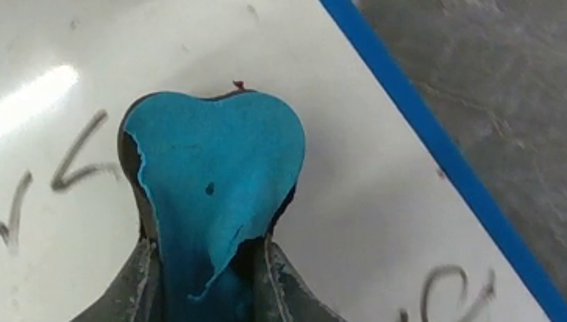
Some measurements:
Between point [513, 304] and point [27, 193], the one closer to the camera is point [27, 193].
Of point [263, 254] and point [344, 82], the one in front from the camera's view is point [263, 254].
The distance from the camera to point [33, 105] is fourteen centimetres.
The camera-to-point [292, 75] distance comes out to fifteen centimetres.
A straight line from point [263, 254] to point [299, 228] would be three centimetres long.
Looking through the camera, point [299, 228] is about sixteen centimetres away.
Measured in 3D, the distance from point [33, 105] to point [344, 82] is seven centimetres.
